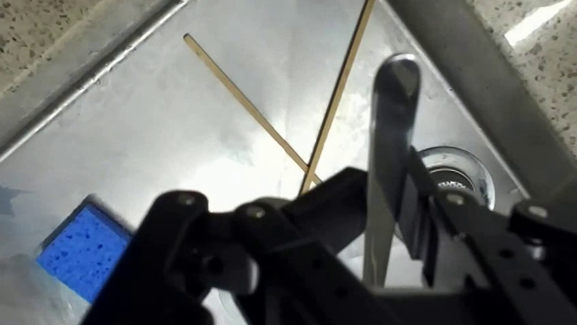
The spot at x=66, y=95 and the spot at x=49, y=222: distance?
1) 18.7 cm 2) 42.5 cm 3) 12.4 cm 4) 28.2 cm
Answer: 3)
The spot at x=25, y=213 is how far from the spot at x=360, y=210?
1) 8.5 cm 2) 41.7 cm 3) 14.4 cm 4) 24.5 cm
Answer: 2)
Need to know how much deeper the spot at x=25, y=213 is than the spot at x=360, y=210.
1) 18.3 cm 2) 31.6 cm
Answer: 2)
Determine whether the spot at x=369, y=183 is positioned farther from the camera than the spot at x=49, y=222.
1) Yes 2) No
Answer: 2)
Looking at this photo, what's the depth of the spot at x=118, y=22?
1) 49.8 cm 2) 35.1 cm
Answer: 2)
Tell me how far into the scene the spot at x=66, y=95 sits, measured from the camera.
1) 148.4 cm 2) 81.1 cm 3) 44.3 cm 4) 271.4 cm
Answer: 3)
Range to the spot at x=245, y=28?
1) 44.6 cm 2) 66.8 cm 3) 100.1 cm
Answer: 1)
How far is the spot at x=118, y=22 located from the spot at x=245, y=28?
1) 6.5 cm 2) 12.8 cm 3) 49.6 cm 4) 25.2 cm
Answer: 2)
